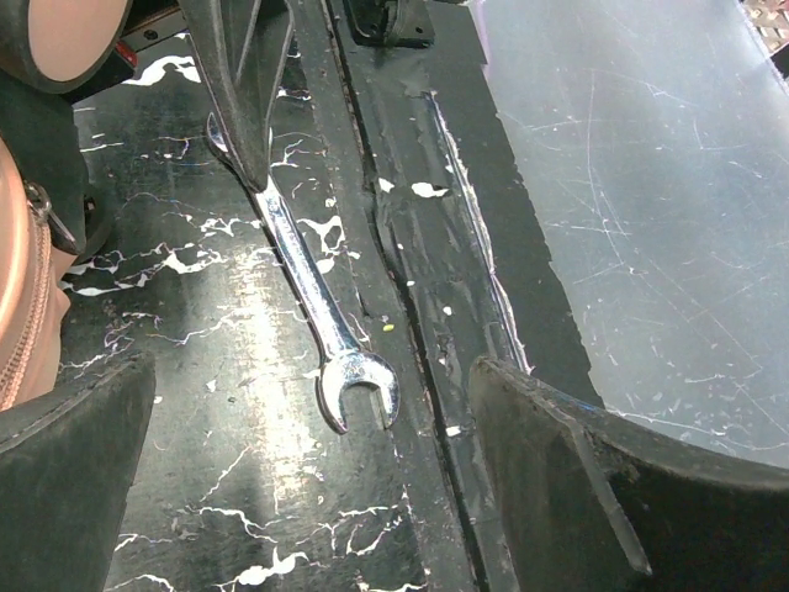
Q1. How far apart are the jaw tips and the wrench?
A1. 16.1 cm

